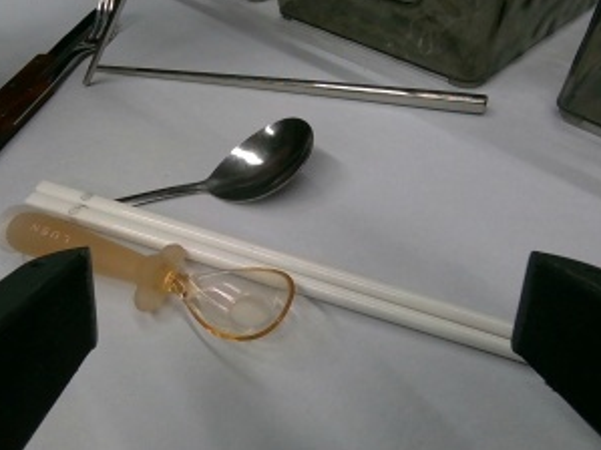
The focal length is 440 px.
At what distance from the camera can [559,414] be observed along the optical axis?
12.1cm

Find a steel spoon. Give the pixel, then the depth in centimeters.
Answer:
[256, 163], 17.8 centimeters

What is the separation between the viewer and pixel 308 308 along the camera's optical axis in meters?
0.149

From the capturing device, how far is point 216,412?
129mm

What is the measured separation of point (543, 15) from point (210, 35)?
0.192m

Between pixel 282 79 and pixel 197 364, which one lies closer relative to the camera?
pixel 197 364

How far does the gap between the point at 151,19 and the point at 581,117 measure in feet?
0.930

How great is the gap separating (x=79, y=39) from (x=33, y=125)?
9.6cm

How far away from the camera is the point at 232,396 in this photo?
13.1 centimetres

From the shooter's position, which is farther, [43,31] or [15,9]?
[15,9]

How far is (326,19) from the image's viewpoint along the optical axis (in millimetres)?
261

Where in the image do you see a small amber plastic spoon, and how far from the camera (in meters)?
[165,280], 0.151 meters

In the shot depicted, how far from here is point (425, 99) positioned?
0.210m

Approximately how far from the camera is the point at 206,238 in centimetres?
16.4

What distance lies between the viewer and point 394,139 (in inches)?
7.89

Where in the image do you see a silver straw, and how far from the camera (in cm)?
(286, 85), 23.4 cm

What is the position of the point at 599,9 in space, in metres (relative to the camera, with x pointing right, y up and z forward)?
(0.107, 0.078, 0.168)

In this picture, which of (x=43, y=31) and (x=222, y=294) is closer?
(x=222, y=294)

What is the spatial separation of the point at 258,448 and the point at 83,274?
0.077 metres

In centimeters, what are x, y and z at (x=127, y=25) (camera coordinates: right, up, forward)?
(-13.0, 15.1, 31.8)
